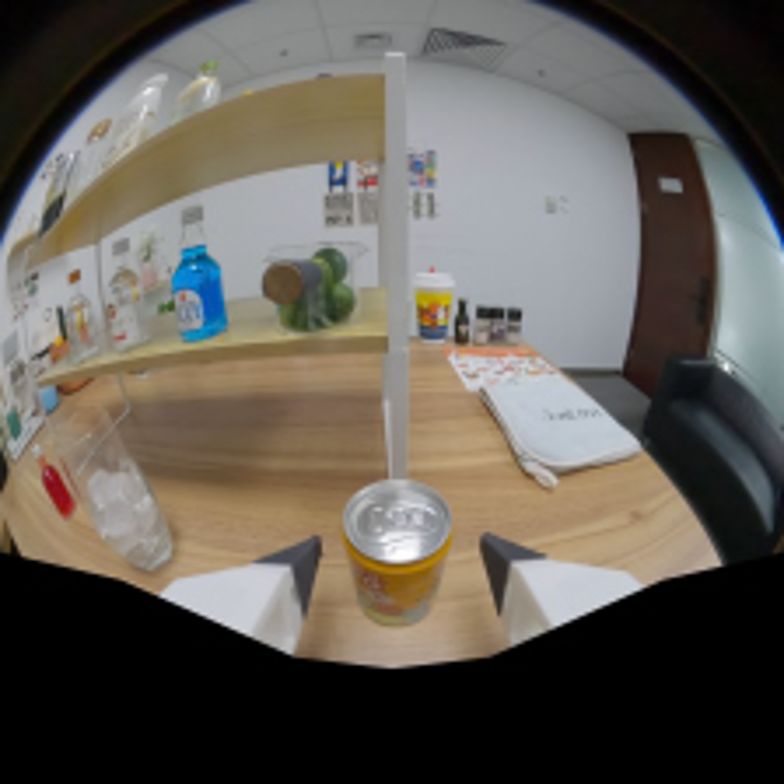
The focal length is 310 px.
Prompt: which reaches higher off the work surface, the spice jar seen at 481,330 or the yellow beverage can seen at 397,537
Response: The yellow beverage can

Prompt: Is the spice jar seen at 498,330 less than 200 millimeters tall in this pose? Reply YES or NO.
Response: YES

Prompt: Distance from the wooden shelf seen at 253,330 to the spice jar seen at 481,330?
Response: Roughly 531 millimeters

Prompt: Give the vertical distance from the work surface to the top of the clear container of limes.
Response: Roughly 209 millimeters

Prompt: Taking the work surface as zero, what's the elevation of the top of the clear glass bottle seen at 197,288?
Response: Roughly 247 millimeters

